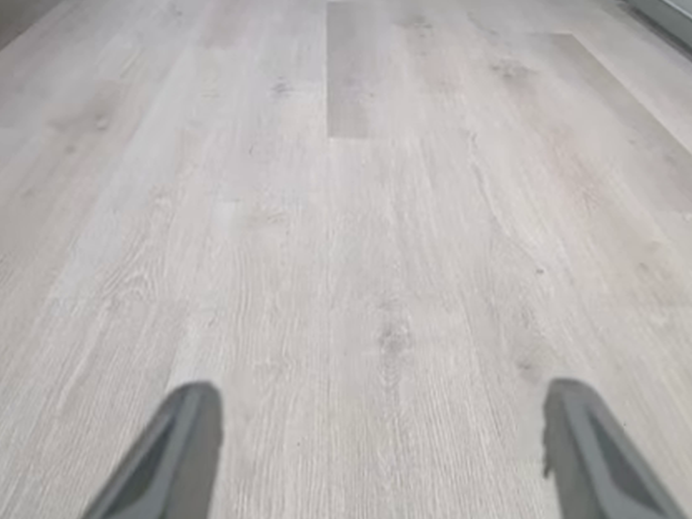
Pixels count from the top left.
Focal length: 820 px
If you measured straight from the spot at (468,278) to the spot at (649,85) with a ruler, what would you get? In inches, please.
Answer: 45.4 inches
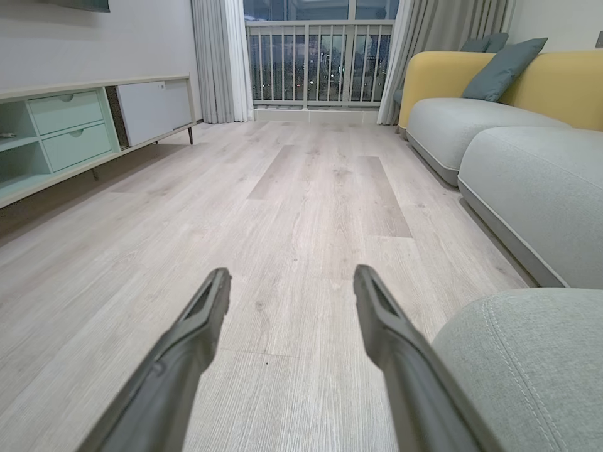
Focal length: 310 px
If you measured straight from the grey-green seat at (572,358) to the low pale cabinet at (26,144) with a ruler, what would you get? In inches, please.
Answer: 68.8 inches
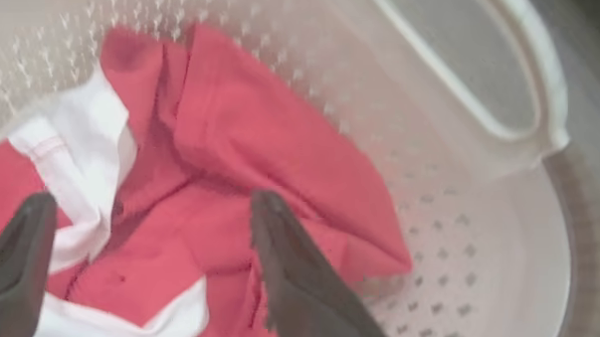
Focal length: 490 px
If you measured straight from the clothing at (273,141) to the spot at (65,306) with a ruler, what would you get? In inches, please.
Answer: 5.2 inches
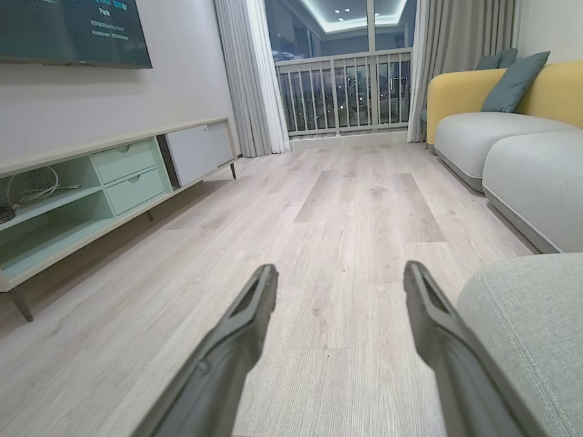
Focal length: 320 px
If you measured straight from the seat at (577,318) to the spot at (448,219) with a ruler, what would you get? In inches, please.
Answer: 49.6 inches
